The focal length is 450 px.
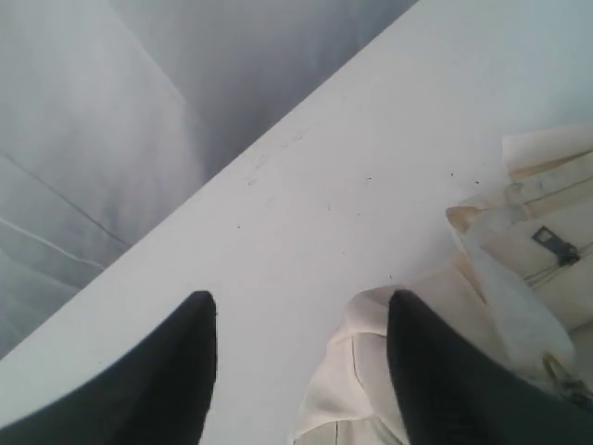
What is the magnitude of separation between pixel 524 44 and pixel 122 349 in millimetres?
507

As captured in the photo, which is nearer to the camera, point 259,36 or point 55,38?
point 55,38

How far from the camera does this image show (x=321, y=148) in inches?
19.01

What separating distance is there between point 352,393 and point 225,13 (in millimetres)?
344

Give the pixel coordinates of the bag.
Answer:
(371, 371)

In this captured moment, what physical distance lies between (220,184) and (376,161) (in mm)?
167

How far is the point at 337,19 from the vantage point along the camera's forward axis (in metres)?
0.541

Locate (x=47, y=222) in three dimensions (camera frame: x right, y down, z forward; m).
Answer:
(-0.246, 0.019, 0.459)

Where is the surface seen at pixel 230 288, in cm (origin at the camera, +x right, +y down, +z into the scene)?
(-6.0, 8.0, 42.4)

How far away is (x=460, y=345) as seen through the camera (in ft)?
0.290

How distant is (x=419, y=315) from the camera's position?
10.0 centimetres

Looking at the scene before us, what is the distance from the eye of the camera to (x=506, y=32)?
19.99 inches

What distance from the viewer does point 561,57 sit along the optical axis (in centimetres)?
46.9

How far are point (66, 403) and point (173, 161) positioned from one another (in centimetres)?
46.2

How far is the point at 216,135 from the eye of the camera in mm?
529

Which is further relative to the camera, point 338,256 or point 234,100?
point 234,100

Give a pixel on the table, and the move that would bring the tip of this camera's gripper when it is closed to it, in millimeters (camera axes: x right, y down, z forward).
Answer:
[324,185], offset (28, -49, 337)

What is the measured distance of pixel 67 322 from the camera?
45.0cm
